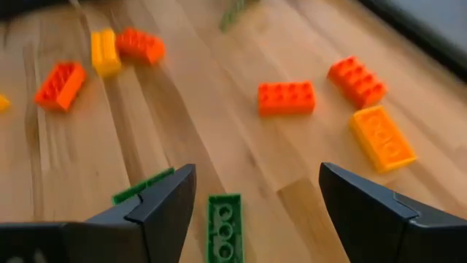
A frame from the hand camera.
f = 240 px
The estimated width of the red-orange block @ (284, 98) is 3.6 centimetres.
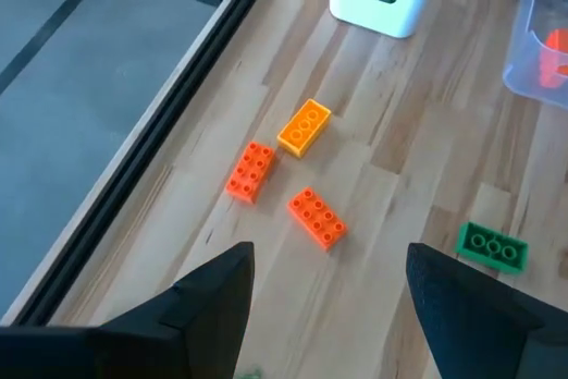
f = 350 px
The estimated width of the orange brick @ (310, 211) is 3.3 centimetres.
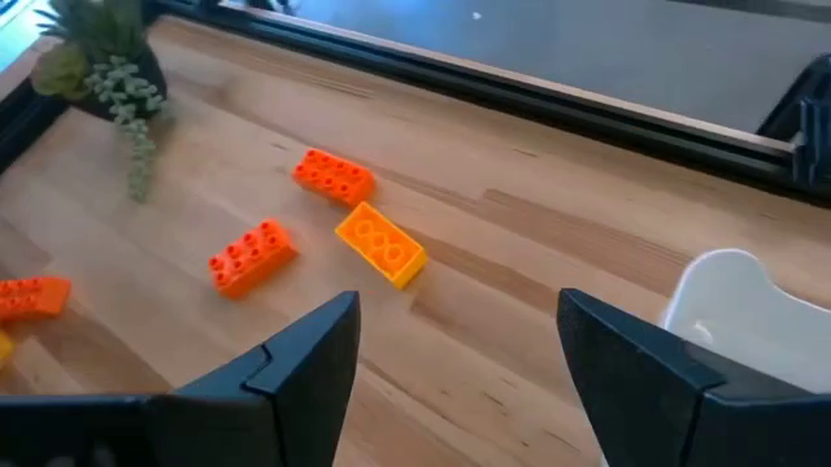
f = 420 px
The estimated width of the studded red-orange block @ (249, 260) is 3.6 centimetres.
